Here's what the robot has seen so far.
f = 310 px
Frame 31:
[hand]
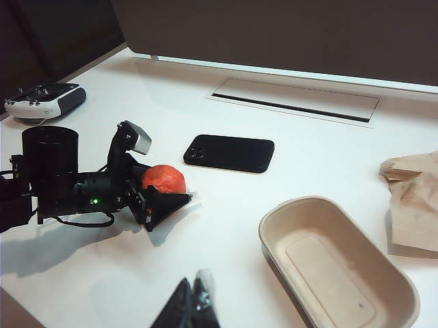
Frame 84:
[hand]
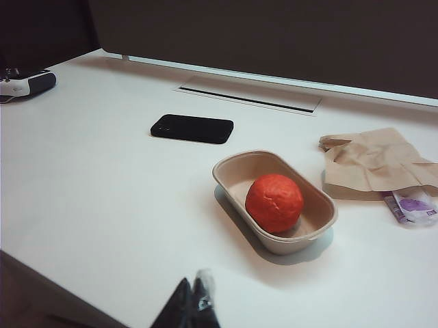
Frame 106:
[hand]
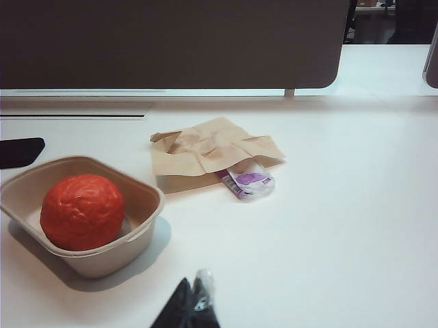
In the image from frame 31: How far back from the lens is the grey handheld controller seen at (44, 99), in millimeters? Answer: approximately 786 mm
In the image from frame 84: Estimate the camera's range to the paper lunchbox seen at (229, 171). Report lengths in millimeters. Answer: approximately 483 mm
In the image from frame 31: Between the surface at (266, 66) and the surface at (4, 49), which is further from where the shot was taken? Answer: the surface at (4, 49)
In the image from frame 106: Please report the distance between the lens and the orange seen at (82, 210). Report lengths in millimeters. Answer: approximately 274 mm
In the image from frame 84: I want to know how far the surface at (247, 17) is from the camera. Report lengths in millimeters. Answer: approximately 769 mm
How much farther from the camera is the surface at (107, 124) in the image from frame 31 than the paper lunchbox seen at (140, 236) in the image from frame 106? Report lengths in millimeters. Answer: 482 mm
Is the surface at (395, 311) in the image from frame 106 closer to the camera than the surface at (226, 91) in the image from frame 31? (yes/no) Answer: yes
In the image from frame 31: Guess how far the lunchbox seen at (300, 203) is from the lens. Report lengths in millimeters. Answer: approximately 424 mm
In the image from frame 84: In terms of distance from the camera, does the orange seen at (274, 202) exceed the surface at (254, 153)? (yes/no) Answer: no
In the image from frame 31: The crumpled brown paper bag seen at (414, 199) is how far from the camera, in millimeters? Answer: approximately 430 mm
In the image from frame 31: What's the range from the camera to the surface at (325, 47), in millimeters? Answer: approximately 671 mm
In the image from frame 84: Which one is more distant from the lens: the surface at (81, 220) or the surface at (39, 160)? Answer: the surface at (39, 160)
